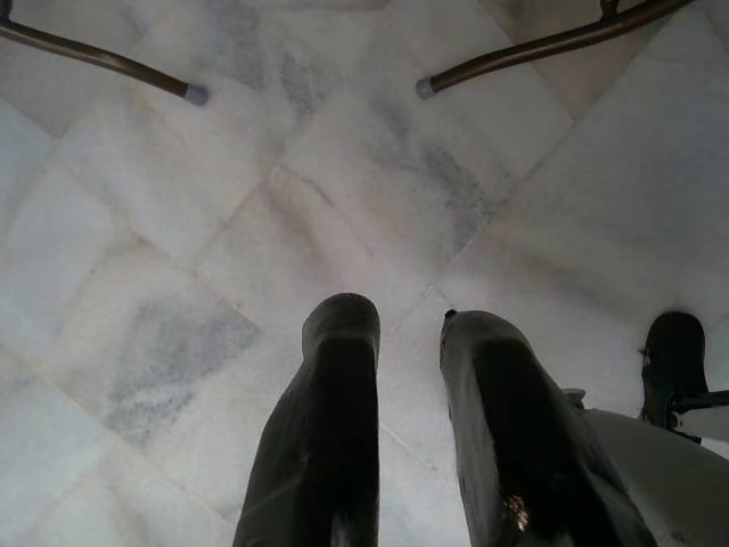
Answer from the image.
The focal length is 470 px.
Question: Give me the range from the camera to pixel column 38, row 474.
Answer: 69.7 cm

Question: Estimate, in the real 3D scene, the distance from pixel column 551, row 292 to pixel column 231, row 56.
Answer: 55.7 cm

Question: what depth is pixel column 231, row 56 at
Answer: 67.2 cm

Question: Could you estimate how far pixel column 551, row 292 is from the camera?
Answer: 63.2 cm

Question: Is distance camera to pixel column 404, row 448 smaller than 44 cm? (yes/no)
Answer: no

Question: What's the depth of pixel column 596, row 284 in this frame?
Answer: 62.7 cm

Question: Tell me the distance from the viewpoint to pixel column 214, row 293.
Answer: 67.1 cm

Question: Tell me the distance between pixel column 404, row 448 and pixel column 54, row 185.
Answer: 63.3 cm

